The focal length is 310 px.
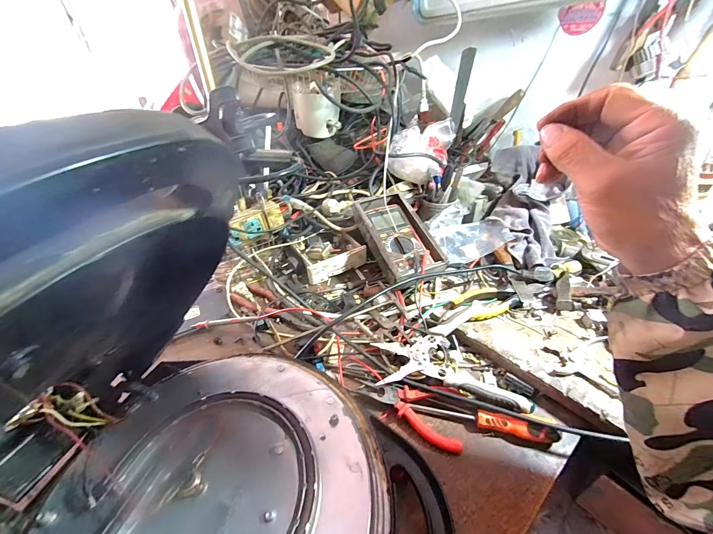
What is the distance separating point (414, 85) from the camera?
0.78m

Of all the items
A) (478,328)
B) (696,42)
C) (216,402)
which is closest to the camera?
(216,402)

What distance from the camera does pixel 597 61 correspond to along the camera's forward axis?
64.9 cm

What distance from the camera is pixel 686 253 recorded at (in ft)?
0.63

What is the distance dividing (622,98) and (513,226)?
0.43 metres

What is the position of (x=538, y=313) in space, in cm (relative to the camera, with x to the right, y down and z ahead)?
(29.2, 7.3, 49.0)

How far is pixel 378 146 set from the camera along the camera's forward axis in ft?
2.27

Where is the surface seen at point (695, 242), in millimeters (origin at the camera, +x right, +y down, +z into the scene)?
(210, -15, 189)

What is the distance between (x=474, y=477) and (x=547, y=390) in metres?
0.15

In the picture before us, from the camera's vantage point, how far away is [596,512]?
946 millimetres

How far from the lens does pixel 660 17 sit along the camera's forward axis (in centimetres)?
54.3

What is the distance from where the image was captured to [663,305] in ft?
0.68

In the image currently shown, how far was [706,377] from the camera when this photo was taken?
20.9cm

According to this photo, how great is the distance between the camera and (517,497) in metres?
0.33

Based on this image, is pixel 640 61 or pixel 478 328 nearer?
pixel 478 328

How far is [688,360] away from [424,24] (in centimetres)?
92.4

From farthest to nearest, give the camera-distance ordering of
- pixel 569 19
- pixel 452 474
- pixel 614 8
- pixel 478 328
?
pixel 569 19 > pixel 614 8 > pixel 478 328 > pixel 452 474

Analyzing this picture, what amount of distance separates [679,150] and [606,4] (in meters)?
0.71

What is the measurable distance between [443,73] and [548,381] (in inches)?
30.95

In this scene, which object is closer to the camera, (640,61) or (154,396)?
(154,396)

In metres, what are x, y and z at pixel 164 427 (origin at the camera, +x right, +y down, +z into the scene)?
(-0.190, 0.160, 0.303)

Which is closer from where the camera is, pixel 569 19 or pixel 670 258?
pixel 670 258

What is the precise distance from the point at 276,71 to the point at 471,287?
22.24 inches
